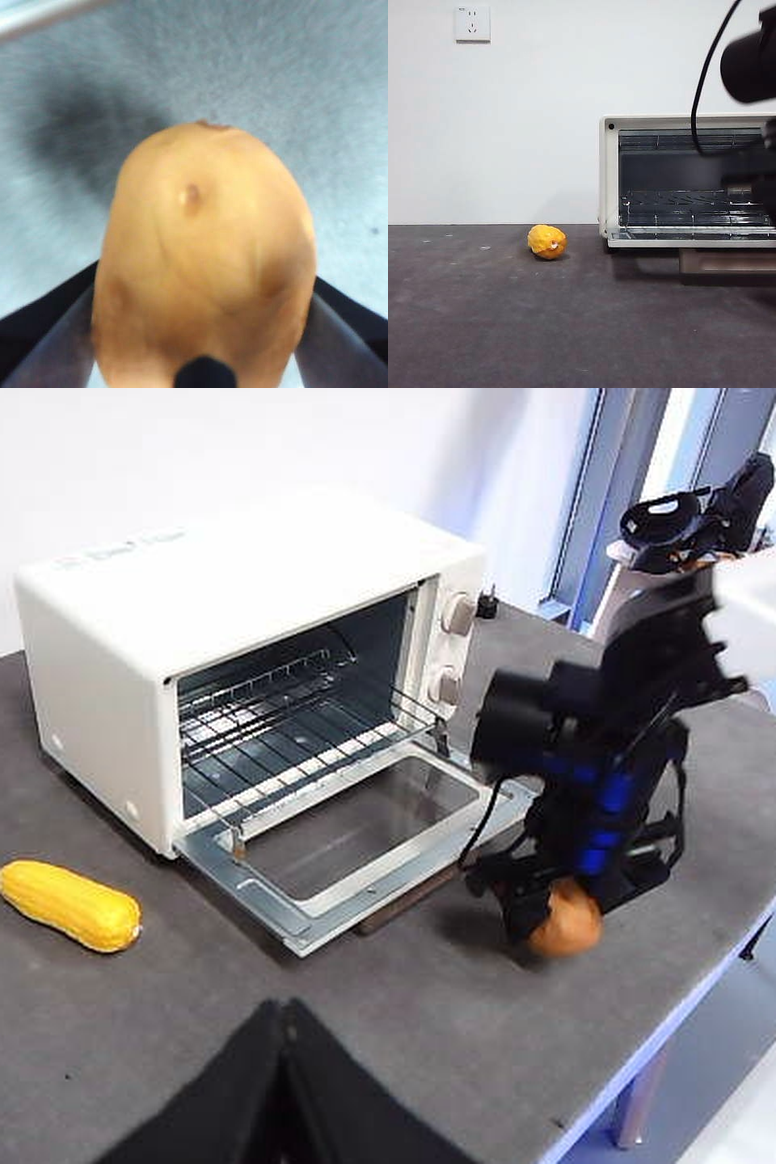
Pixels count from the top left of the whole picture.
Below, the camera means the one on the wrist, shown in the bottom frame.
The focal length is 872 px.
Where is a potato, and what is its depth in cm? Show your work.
Position in the image: (567, 925)
Endpoints: (556, 956), (584, 891)
Size in pixels = sqrt((584 - 556)^2 + (956 - 891)^2) = 71 px
True size ≈ 5.3 cm
Distance from the camera = focal length * true size / size in pixels = 872 * 5.3 / 71 = 65.1 cm
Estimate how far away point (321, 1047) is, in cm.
11.1
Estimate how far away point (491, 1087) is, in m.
0.591
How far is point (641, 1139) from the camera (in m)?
1.402
